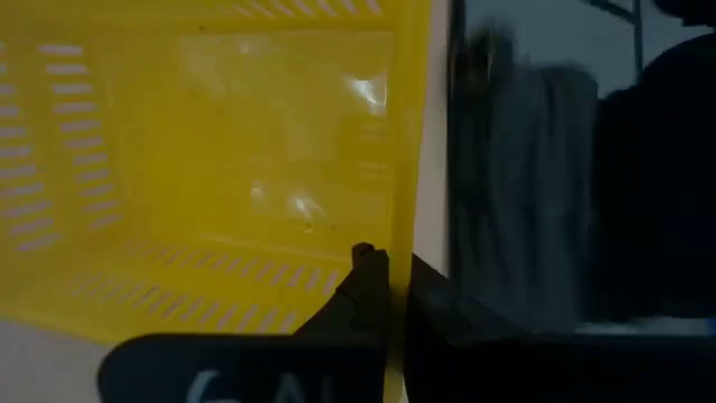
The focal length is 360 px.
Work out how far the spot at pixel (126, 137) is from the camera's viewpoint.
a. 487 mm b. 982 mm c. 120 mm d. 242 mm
d
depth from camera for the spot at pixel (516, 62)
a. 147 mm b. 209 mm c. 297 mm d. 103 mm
c
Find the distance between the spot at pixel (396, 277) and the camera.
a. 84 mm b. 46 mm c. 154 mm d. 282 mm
a
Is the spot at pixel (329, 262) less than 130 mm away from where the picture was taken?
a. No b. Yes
a
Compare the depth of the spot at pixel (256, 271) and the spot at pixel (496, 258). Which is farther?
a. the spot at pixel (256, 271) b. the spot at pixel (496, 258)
b
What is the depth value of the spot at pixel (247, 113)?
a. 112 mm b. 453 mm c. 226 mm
c
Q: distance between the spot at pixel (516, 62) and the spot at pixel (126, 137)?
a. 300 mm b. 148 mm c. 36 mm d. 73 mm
a
